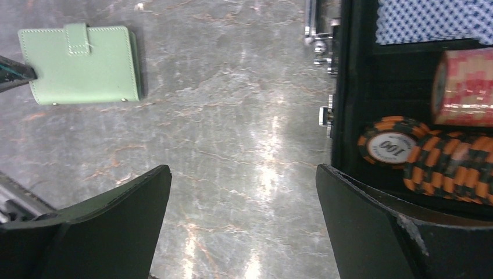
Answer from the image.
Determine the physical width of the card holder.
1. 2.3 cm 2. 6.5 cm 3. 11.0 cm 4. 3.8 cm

3

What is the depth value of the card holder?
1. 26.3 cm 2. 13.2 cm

1

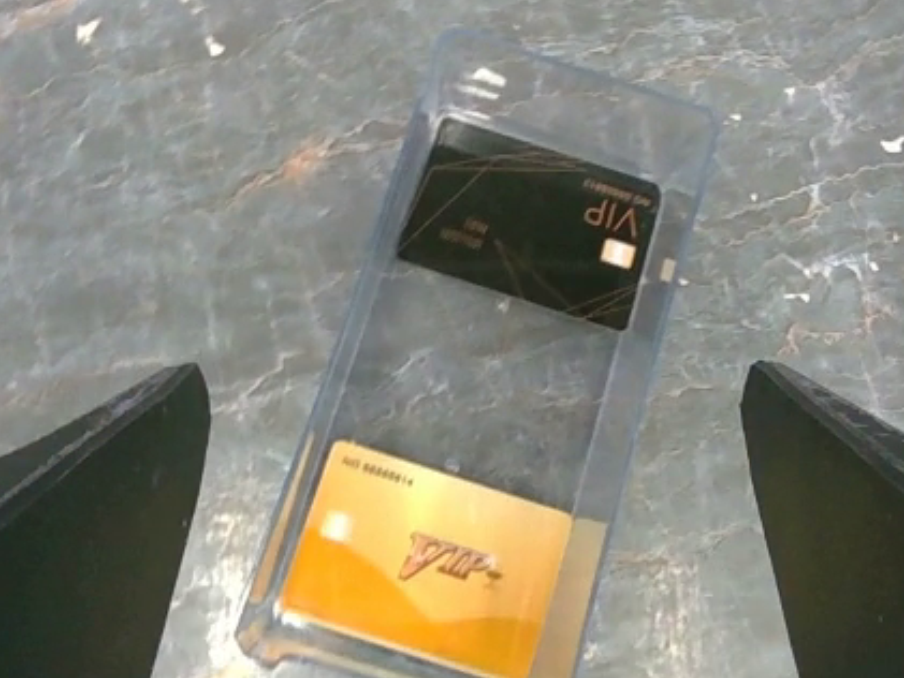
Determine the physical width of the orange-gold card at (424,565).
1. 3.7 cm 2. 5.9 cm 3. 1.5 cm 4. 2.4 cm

2

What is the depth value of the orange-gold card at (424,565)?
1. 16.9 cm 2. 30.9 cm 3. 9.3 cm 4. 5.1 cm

2

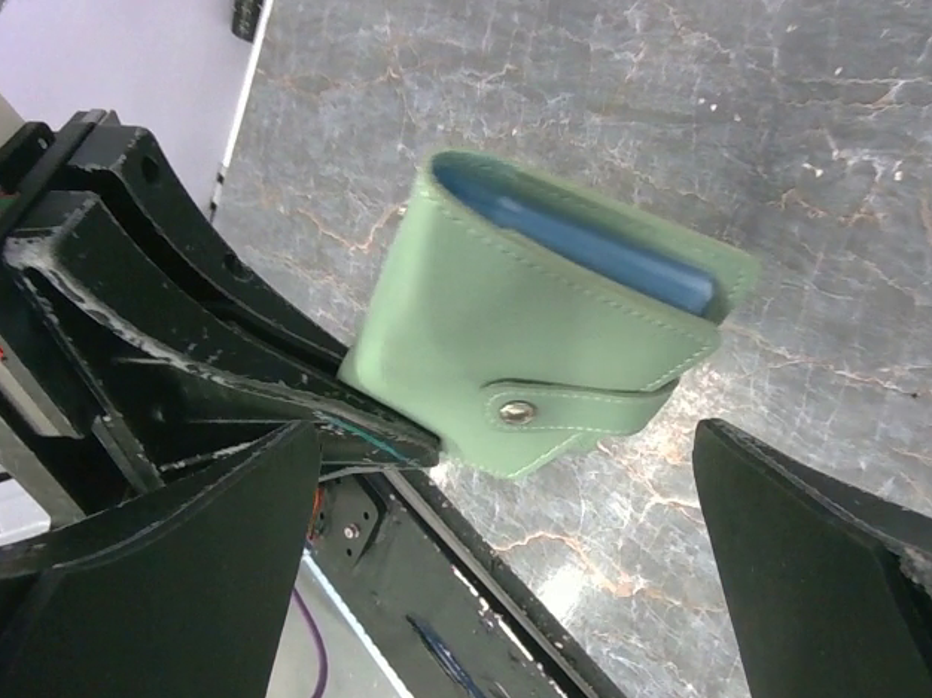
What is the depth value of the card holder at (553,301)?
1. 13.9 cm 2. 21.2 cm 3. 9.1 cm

1

